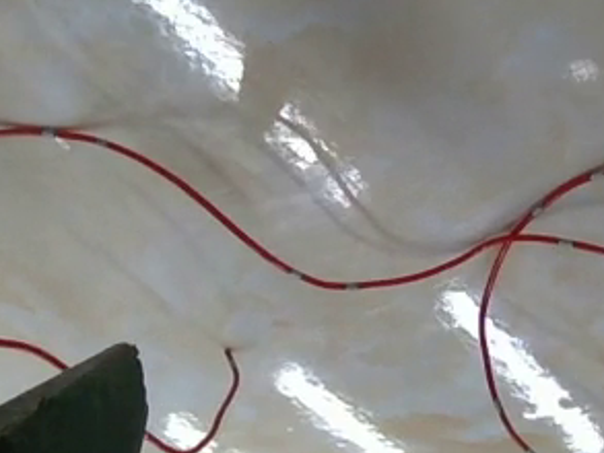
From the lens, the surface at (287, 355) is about 20.9 centimeters away.
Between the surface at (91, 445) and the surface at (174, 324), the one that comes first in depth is the surface at (91, 445).
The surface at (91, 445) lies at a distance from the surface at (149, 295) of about 8.4 centimeters.
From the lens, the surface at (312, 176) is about 16.9 centimeters away.
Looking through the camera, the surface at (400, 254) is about 17.8 centimeters away.
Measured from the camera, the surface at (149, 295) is 20.4 centimeters away.
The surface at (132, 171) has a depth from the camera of 17.9 centimeters.
